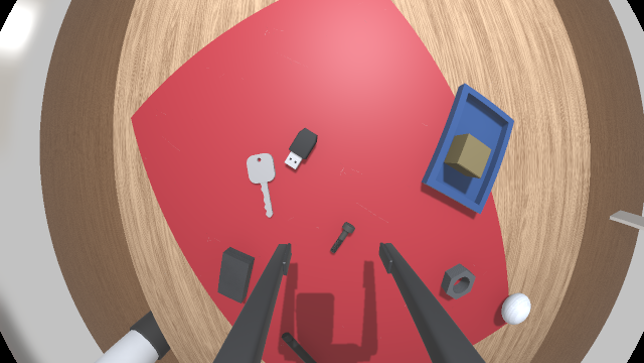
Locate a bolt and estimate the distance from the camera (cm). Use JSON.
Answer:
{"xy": [342, 236], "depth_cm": 19.4}

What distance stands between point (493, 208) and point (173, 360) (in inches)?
99.83

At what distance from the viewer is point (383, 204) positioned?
0.643 ft

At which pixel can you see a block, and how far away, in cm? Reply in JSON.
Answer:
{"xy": [234, 274], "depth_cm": 20.3}

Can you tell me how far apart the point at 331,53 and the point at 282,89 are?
58mm

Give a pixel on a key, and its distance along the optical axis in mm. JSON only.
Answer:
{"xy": [262, 175], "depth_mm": 201}

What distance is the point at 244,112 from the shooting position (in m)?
0.199

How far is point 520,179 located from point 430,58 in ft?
0.547

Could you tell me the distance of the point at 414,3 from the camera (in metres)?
0.168

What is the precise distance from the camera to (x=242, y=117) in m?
0.200

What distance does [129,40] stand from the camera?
204 millimetres

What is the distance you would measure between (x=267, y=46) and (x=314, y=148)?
11.7 cm

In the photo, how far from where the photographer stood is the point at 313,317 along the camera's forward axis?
0.218m

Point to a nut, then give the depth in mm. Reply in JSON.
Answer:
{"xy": [461, 285], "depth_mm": 190}

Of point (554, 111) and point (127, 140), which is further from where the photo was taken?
point (127, 140)

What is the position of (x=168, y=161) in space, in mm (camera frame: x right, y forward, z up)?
(-179, 214, 23)

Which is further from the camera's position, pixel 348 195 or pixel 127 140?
pixel 127 140

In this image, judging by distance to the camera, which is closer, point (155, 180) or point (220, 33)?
point (220, 33)

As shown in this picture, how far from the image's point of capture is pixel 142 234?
0.233 metres

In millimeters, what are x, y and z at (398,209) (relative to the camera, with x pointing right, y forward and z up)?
(71, 195, -26)

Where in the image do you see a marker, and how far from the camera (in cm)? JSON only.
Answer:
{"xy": [297, 348], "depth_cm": 21.5}

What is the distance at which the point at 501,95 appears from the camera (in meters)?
0.170

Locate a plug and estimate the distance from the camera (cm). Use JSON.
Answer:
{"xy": [301, 147], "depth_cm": 18.9}
